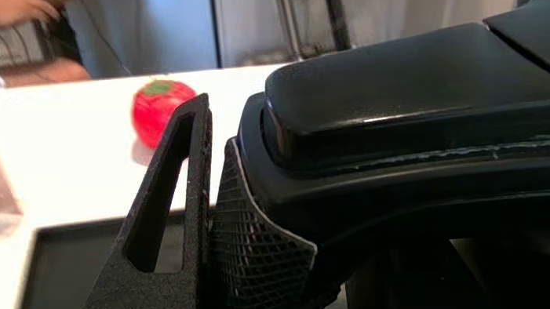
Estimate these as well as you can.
depth of point (375, 30) ... 2085 mm
true distance point (58, 158) to point (232, 82) ... 228 mm
greater camera distance (point (20, 138), point (65, 34)) ... point (65, 34)
